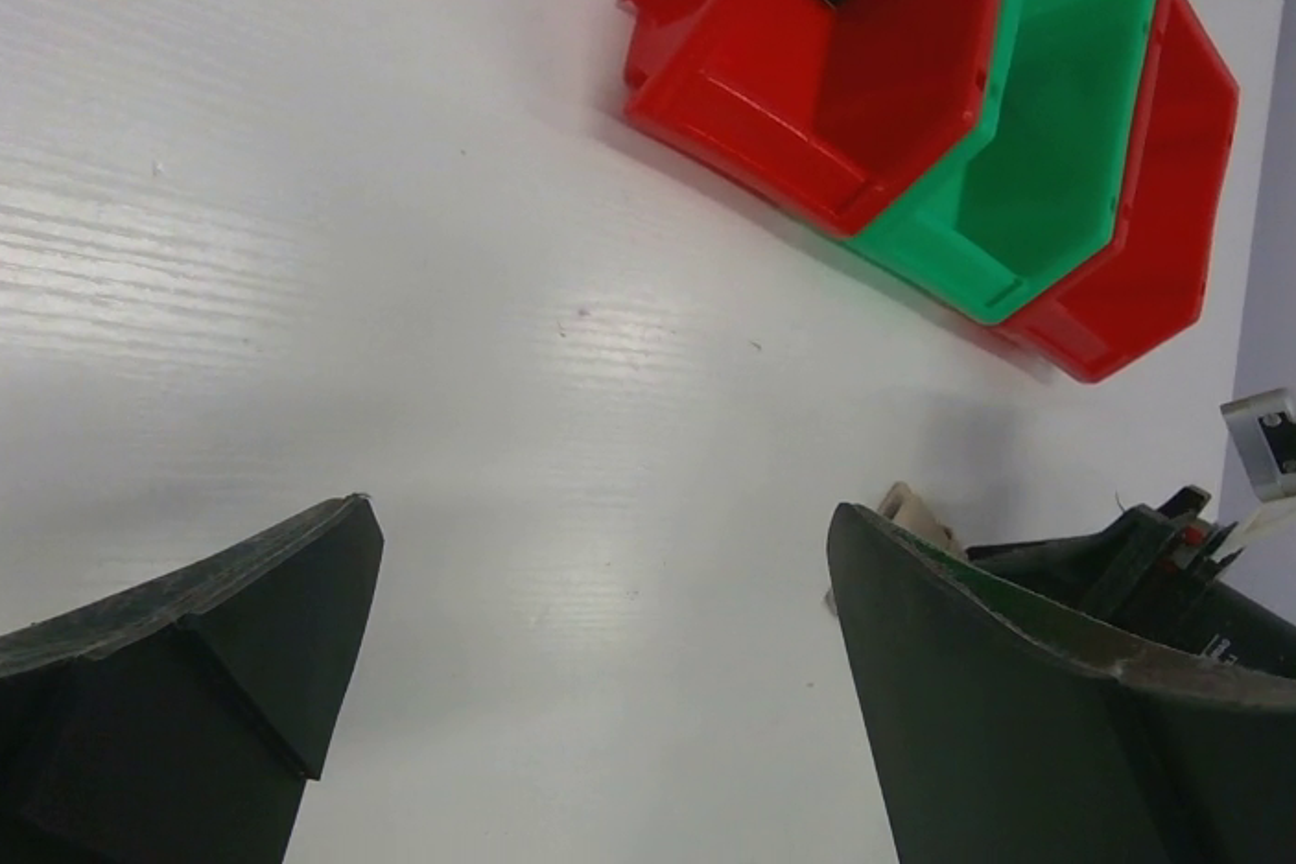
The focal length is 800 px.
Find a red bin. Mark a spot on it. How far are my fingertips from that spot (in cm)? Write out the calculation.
Where the fingertips would meet: at (599, 520), depth ≈ 14.9 cm
Red bin: at (1127, 303), depth ≈ 46.0 cm
Ahead = object depth − fingertip depth = 46.0 − 14.9 = 31.1 cm
Right of the fingertips ≈ 29.6 cm
Down from the fingertips ≈ -9.1 cm
Straight-line distance = √(ahead² + right² + down²) = √(31.1² + 29.6² + (-9.1)²) = 43.9 cm
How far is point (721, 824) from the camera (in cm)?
36.0
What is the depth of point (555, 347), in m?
0.29
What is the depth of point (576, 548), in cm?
30.0
